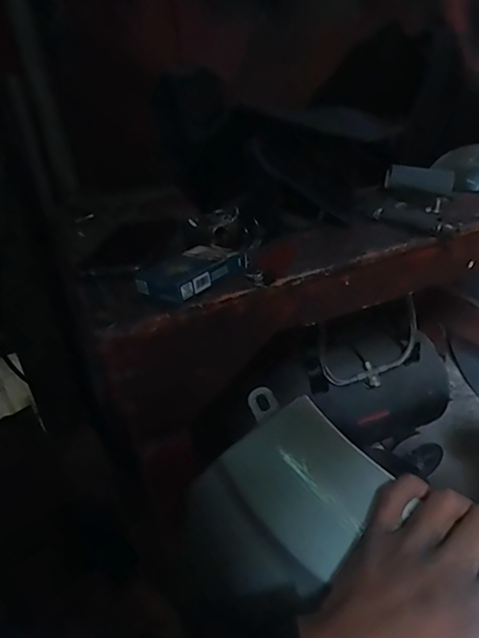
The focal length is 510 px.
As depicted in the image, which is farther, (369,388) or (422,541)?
(369,388)

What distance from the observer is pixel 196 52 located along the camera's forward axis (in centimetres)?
86.2

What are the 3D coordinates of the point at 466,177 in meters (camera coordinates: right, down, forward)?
(0.278, -0.173, 0.625)

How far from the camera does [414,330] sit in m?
0.95

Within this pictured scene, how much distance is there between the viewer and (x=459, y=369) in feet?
4.09

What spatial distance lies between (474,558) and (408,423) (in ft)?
2.46

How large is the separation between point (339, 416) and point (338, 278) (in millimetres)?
530

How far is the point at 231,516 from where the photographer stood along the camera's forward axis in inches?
14.40

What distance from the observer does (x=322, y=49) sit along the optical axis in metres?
1.05

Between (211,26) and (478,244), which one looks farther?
(211,26)

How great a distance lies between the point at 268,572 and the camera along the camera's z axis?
1.117ft

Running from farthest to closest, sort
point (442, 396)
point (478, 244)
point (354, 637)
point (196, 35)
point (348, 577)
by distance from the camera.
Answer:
1. point (442, 396)
2. point (196, 35)
3. point (478, 244)
4. point (348, 577)
5. point (354, 637)

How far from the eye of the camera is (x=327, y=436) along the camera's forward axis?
0.35 metres

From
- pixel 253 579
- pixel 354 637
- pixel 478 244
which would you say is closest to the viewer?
pixel 354 637

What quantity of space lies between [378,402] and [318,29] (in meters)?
0.75

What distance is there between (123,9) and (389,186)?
495 mm

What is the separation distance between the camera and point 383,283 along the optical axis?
48.1 centimetres

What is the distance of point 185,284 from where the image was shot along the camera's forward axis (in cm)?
40.9

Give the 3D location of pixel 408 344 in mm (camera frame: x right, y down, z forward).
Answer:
(314, 47, 948)

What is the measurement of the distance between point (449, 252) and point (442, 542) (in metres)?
0.30

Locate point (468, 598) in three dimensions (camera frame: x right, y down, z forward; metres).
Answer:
(0.112, 0.137, 0.250)

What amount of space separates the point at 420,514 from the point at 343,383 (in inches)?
25.38

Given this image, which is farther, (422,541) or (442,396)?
(442,396)
